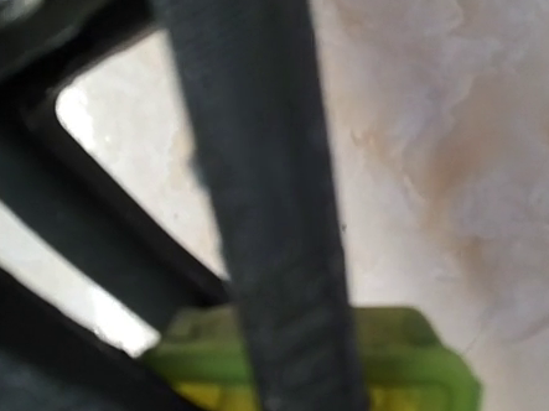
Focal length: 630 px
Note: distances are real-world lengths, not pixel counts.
| point-to-point distance the spot at pixel (110, 217)–the spot at pixel (101, 243) | 0.004 metres. |
| the spot at pixel (513, 30) distance from lens | 0.240 metres. |
| the spot at pixel (71, 274) distance from viewpoint | 0.244 metres. |
| the spot at pixel (491, 274)–the spot at pixel (258, 303) distance | 0.196 metres. |
| 3D dist the spot at pixel (513, 30) to the spot at pixel (71, 274) | 0.202 metres. |
